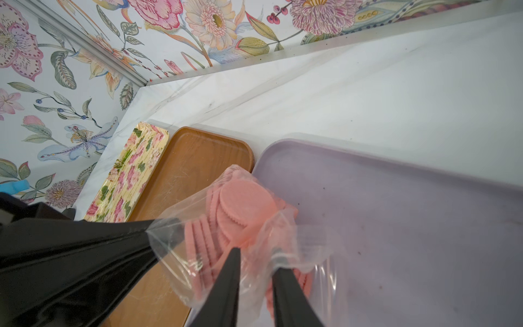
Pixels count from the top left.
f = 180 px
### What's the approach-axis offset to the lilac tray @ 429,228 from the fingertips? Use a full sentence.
For the fingertips to be even with the lilac tray @ 429,228, the arm must advance 2.7 centimeters.

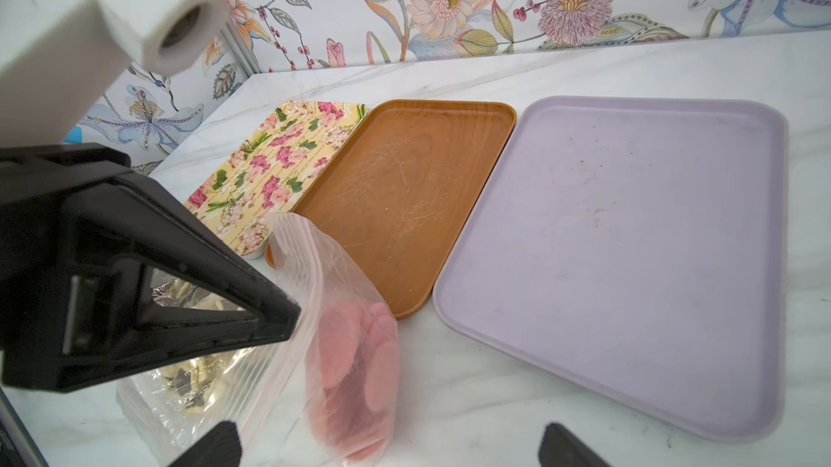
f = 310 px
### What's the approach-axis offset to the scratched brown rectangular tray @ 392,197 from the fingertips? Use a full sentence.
For the fingertips to be even with the scratched brown rectangular tray @ 392,197, the arm must advance 31.5 centimeters.

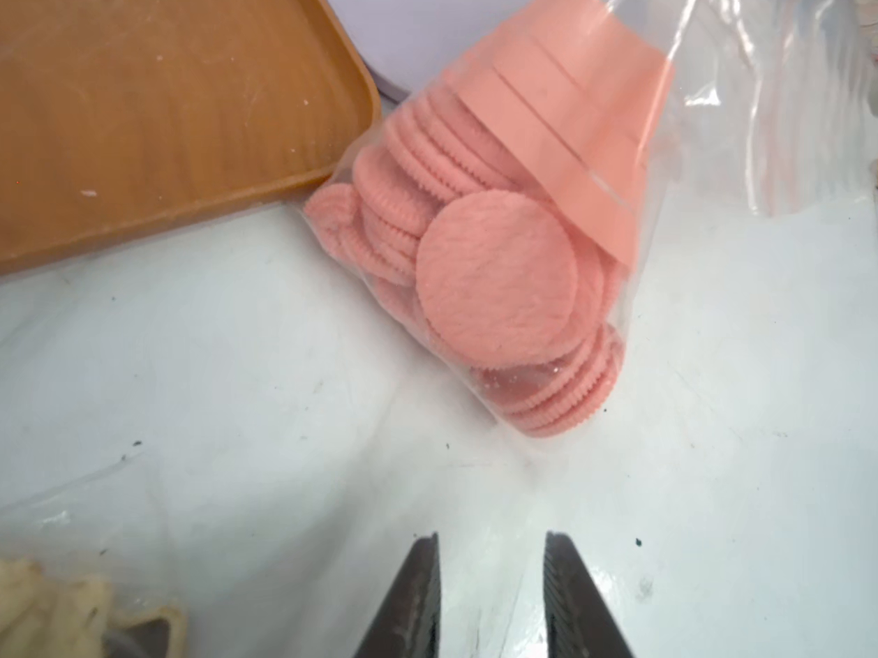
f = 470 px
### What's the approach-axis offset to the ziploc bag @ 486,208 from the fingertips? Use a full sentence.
For the fingertips to be even with the ziploc bag @ 486,208, the arm must advance 4.7 centimeters.

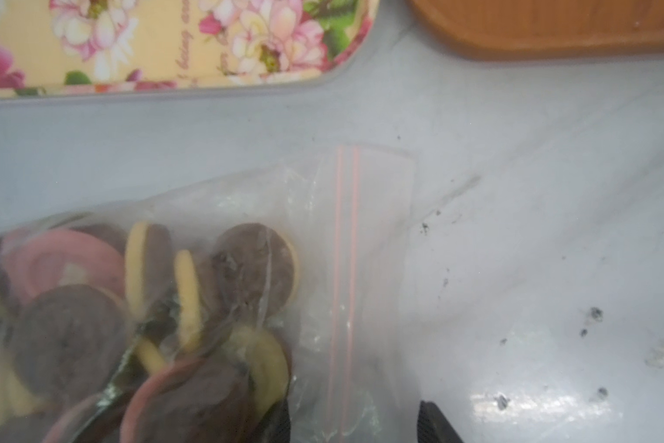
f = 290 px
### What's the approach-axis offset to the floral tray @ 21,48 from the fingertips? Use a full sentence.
For the fingertips to be even with the floral tray @ 21,48, the arm must advance 7.2 centimeters.

